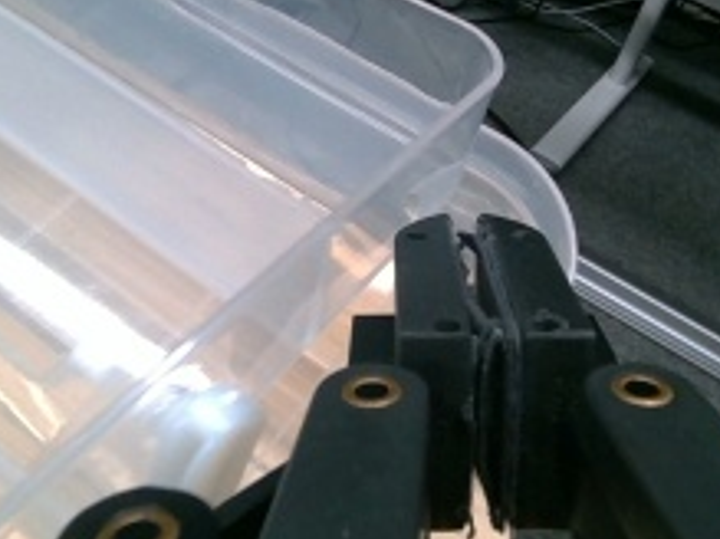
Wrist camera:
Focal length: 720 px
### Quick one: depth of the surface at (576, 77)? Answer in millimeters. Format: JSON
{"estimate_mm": 1519}

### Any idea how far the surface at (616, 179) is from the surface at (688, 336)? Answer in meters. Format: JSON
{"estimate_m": 0.351}

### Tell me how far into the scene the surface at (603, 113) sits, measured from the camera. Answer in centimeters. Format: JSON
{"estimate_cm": 140.7}

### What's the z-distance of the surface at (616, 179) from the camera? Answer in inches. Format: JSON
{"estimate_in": 52.9}

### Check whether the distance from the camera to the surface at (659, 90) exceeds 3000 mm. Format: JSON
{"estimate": false}

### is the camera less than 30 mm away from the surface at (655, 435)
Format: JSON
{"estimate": false}

